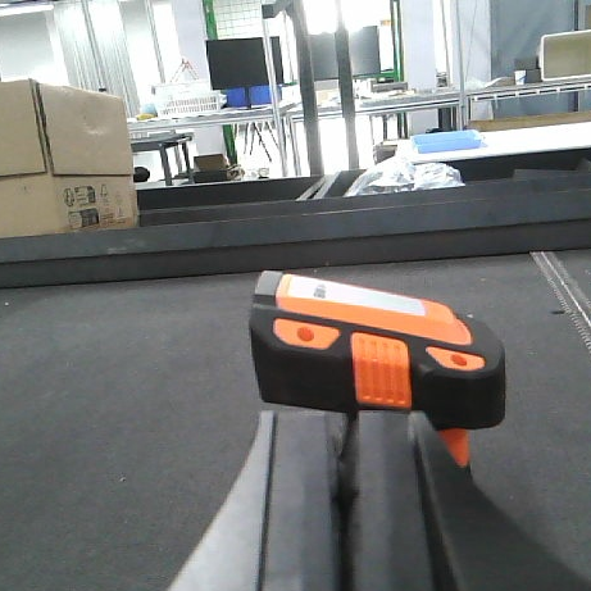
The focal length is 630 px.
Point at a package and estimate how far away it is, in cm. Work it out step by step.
Position in the image: (36, 163)
Endpoints: (23, 81), (35, 233)
Size in pixels = sqrt((35 - 23)^2 + (233 - 81)^2) = 152 px
True size: about 21.7 cm
Depth = focal length * true size / size in pixels = 630 * 21.7 / 152 = 89.9 cm
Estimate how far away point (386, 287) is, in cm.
78.9
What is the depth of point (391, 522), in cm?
9.1
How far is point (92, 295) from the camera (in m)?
0.890
